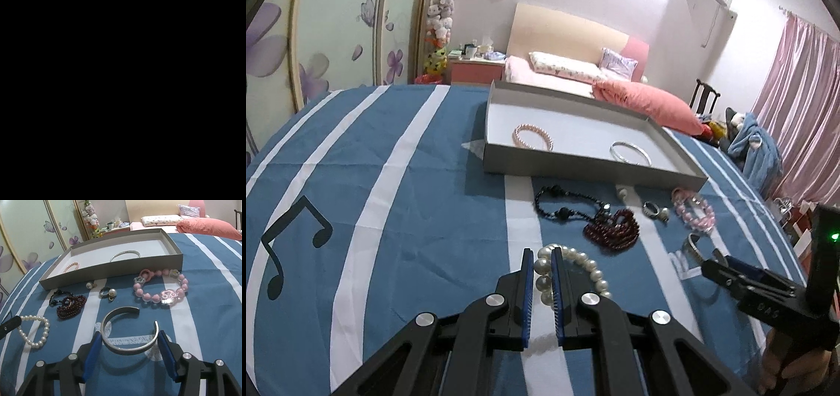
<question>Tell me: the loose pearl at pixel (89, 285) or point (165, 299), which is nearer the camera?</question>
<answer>I'd say point (165, 299).</answer>
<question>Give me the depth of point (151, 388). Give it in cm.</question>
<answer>Close to 8.7 cm.</answer>
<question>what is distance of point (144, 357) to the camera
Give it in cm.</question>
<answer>Depth: 11.2 cm.</answer>
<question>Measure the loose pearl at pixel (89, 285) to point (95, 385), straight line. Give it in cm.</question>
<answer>Somewhere around 16.3 cm.</answer>
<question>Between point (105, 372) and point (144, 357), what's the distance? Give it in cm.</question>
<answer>approx 4.6 cm</answer>
